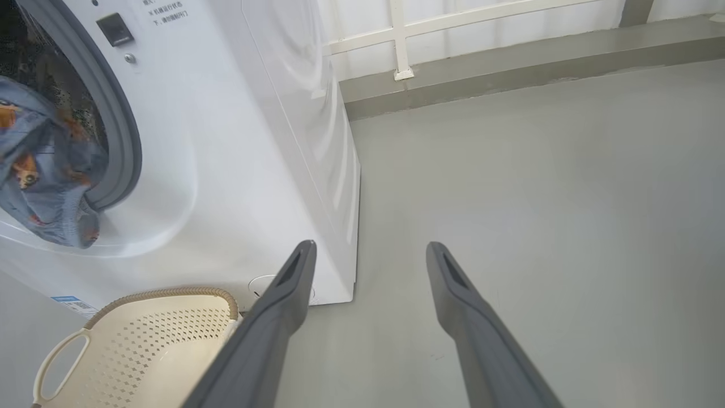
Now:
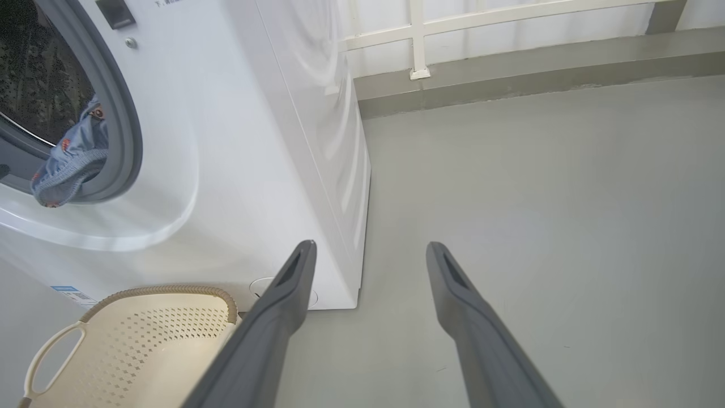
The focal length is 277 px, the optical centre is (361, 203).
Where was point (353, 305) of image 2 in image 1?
[349, 298]
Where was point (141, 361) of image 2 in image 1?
[145, 365]
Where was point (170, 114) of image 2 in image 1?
[168, 123]
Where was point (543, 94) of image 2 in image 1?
[523, 89]
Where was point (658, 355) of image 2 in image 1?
[635, 327]
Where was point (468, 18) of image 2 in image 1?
[448, 19]
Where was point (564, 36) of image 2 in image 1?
[542, 32]
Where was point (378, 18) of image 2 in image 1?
[361, 22]
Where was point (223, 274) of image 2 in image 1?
[223, 274]
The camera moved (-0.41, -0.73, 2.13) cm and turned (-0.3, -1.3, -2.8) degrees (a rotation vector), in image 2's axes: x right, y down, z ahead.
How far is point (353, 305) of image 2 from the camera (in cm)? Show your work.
Same point in image 1: (349, 298)
Lens distortion: small
With the camera's turn undone = (349, 298) rotated by (0.3, 1.3, 2.8) degrees = (351, 296)
Parallax in y = 296 - 305 = -9 px, too small to triangulate
Depth: about 42.1 cm
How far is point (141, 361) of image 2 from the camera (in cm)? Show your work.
Same point in image 1: (145, 365)
Lens distortion: too large to triangulate
Depth: about 45.7 cm
